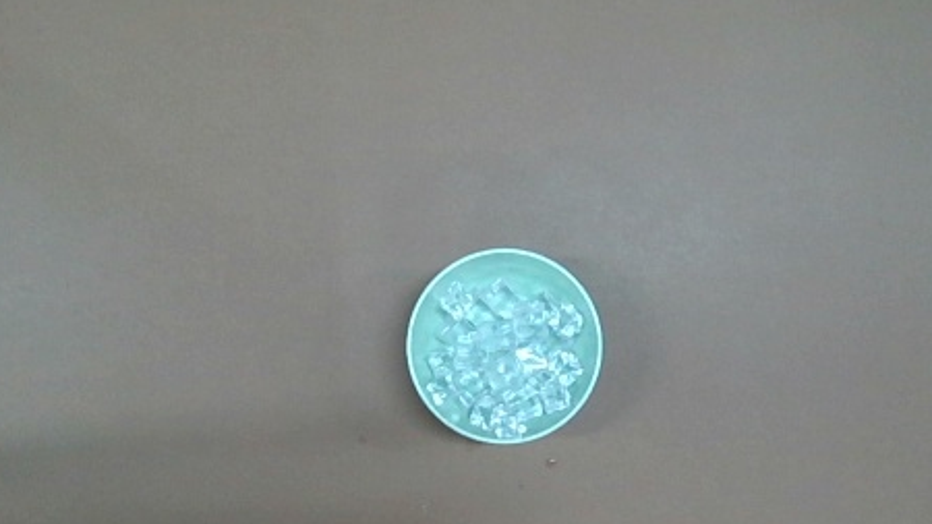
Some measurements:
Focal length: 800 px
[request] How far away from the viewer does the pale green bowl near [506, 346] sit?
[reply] 22.6 in
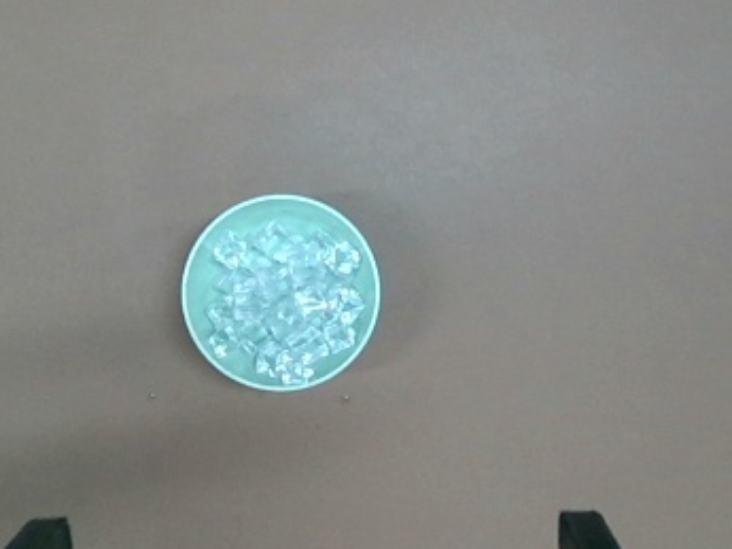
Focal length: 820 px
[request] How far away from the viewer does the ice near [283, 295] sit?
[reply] 22.9 in
